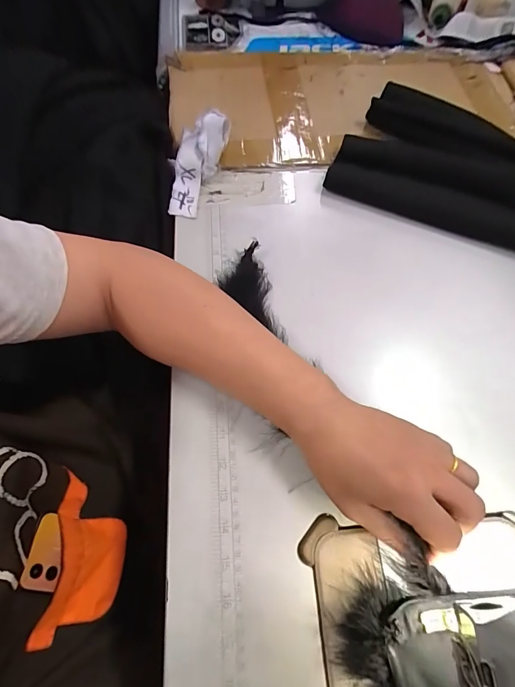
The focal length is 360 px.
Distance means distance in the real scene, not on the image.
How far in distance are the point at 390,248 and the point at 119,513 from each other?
458mm

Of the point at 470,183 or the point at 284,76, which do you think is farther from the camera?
the point at 284,76

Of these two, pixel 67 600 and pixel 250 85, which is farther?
pixel 250 85

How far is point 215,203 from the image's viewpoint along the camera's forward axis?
0.442m

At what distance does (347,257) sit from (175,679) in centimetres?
41.2

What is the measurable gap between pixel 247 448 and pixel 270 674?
0.158 m

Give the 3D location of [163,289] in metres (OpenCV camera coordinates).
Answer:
(-0.081, -0.047, 0.309)

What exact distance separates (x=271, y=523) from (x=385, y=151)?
0.425m

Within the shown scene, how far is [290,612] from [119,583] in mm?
257

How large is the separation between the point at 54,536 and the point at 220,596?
235mm

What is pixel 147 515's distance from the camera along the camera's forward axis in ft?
1.480

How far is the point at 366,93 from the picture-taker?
602 millimetres

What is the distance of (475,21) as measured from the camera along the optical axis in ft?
1.786

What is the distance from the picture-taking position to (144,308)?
0.994 ft

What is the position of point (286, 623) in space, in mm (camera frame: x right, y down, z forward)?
(22, 212, 270)

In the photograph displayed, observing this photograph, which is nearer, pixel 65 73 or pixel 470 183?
pixel 470 183

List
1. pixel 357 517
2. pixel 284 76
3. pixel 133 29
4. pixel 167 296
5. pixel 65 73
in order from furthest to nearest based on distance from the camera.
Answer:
pixel 133 29 → pixel 284 76 → pixel 65 73 → pixel 167 296 → pixel 357 517

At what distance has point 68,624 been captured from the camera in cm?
38.3

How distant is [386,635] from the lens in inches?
9.96

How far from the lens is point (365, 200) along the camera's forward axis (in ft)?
1.499

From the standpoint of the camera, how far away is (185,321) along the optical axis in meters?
0.301

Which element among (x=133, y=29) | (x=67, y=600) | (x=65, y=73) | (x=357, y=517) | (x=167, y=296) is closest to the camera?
(x=357, y=517)

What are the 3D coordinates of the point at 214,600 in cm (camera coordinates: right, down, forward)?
(-3.3, 19.8, 27.5)
